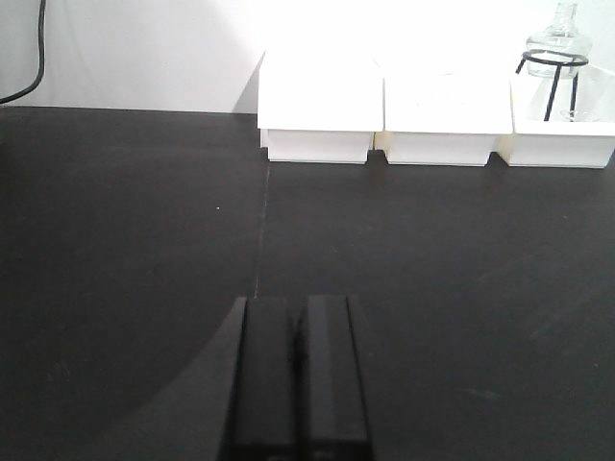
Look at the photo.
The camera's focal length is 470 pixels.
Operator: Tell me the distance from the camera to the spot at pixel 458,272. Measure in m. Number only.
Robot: 0.41
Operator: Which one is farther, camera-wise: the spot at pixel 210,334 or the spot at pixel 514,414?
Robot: spot at pixel 210,334
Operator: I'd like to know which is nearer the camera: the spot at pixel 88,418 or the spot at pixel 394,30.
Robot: spot at pixel 88,418
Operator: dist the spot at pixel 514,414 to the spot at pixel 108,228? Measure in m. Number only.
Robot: 0.37
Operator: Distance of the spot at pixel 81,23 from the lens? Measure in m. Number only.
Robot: 0.72
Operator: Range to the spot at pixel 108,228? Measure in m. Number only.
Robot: 0.46
